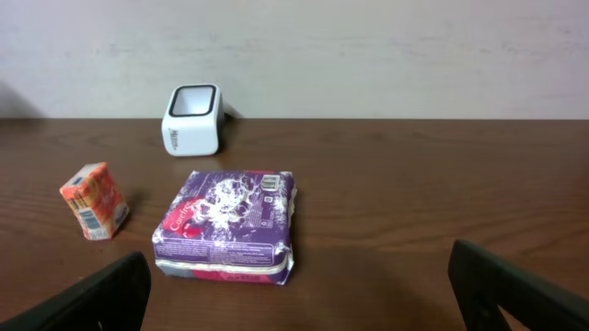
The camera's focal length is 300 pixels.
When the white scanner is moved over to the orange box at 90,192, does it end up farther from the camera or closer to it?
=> closer
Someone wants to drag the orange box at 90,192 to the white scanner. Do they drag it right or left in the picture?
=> right
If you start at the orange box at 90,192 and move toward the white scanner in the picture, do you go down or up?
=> up
